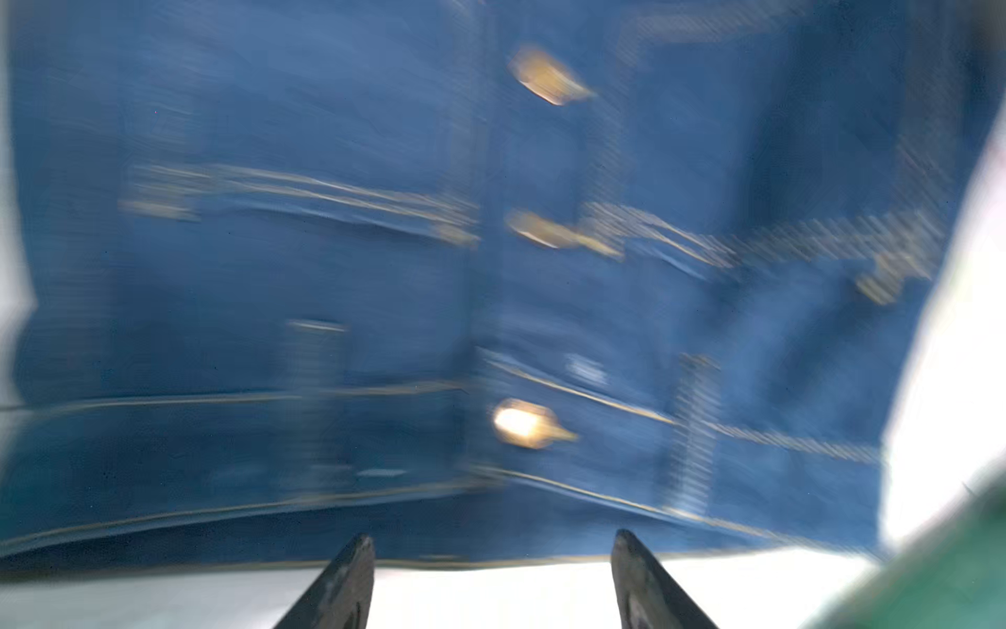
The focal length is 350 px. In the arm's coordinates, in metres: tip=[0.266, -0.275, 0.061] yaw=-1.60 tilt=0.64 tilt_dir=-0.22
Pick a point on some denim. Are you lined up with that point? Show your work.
Denim: pixel (340, 245)
Going straight down, the gripper lands at: (468, 498)
Error right in the image: about -0.054 m
Error up in the image: about 0.093 m
Image right, in the arm's axes = (cos(yaw), sin(yaw)) = (cos(-1.60), sin(-1.60)) = (-0.029, -1.000)
Image up, in the arm's axes = (-sin(yaw), cos(yaw)) = (1.000, -0.029)
Move = error right * image right + error up * image up = -0.054 * (-0.029, -1.000) + 0.093 * (1.000, -0.029) = (0.095, 0.051) m
Target = tip + move = (0.266, -0.275) + (0.095, 0.051) = (0.361, -0.224) m
Length of the move = sqrt(0.095^2 + 0.051^2) = 0.108 m
Lined up (within 0.02 m)? 0.108 >= 0.02, so no
